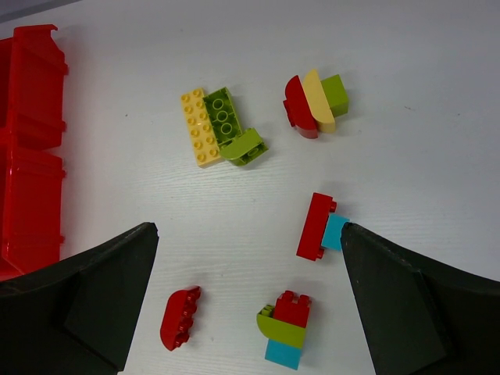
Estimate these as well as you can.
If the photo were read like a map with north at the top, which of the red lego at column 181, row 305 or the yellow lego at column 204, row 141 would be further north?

The yellow lego.

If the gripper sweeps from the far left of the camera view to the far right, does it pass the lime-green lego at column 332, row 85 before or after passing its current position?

After.

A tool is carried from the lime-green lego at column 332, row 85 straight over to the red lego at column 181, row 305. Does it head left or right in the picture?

Left.

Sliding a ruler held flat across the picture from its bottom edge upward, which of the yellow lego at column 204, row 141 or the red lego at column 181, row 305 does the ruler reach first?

The red lego.

